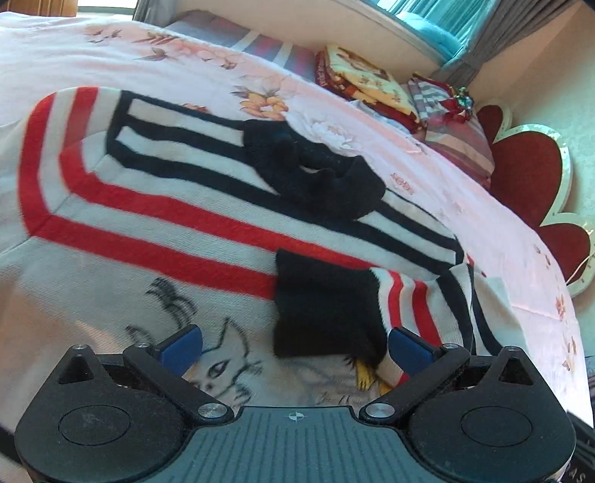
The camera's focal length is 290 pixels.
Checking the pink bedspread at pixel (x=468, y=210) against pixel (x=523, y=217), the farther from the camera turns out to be pixel (x=523, y=217).
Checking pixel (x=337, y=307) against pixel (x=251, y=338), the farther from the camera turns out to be pixel (x=337, y=307).
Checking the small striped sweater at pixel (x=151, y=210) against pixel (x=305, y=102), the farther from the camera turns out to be pixel (x=305, y=102).
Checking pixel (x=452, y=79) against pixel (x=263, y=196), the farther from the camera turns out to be pixel (x=452, y=79).
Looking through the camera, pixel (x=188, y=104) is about 252 mm away.
